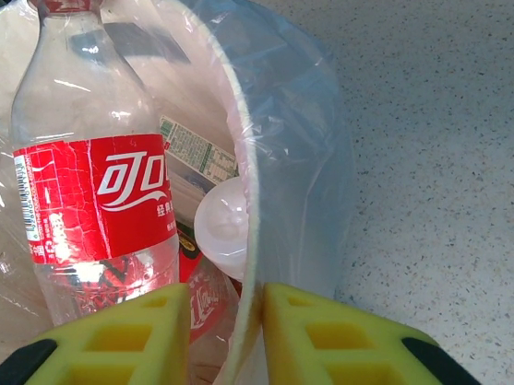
Operator: Q: in the gripper's frame, how should the end effector translate to align with the red-labelled bottle at (95, 192) (centimeters)? No need to be exact. Use a full sentence.
Robot: The end effector points straight at the red-labelled bottle at (95, 192) after shifting 5 centimetres to the left and 0 centimetres up.
Operator: Give the along-axis distance from the fingertip plane to the red-labelled bottle at (95, 192). Give it in centimeters. No need to be exact. Use a full sentence.
Robot: The gripper's remaining advance to be level with the red-labelled bottle at (95, 192) is 5 centimetres.
